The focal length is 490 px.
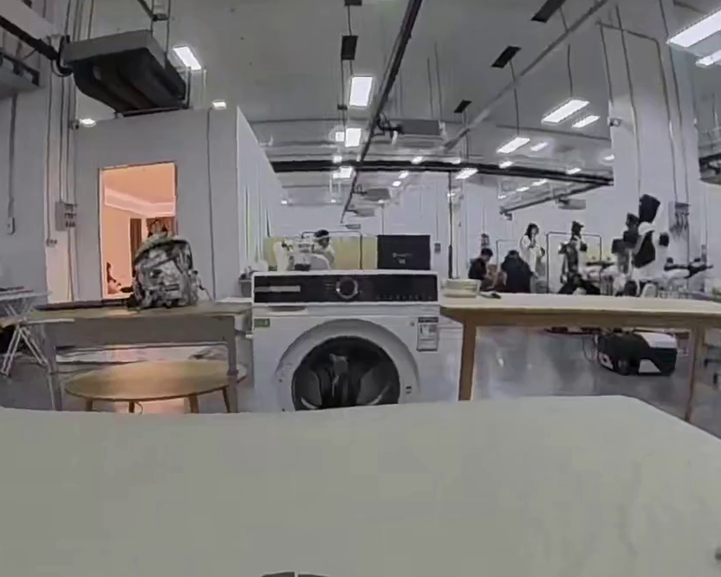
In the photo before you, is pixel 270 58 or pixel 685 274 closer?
pixel 685 274

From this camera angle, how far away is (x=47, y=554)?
1.303 feet

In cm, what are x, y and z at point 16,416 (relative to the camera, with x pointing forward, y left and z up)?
(86.5, 74.3, -25.9)

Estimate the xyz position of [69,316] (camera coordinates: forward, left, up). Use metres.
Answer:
(1.527, 1.016, -0.074)

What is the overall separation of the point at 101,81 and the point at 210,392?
489.2 centimetres

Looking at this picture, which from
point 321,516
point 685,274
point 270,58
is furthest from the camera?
point 270,58

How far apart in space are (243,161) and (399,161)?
112.15 inches

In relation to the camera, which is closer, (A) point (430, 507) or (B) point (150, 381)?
(A) point (430, 507)

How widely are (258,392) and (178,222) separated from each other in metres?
5.24

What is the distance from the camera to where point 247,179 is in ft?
22.88

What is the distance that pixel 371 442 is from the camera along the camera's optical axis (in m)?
0.80

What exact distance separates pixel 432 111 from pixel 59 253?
699.3 centimetres

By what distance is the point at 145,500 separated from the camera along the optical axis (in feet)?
1.80

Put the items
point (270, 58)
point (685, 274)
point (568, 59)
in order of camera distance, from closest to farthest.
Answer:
point (685, 274), point (568, 59), point (270, 58)

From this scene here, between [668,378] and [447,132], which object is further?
[447,132]

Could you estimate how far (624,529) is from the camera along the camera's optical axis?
18.93 inches

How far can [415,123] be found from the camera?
847.1 centimetres

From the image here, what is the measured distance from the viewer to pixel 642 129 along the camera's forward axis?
5.87 meters

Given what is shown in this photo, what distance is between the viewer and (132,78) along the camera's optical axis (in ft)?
16.21

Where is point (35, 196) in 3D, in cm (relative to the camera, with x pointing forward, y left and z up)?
(520.0, 397.6, 129.3)

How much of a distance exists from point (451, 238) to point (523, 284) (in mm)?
1480

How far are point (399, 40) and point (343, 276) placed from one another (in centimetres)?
521.7

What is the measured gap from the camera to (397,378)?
5.044ft
